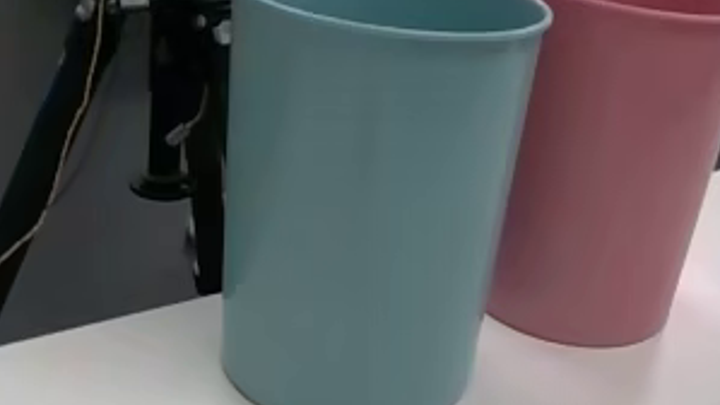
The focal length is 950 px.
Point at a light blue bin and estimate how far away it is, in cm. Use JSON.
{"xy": [374, 150], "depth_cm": 43.3}
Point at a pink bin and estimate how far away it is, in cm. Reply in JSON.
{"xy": [632, 102], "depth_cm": 54.3}
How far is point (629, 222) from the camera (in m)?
0.581
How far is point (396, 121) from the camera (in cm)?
42.7
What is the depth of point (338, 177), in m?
0.440
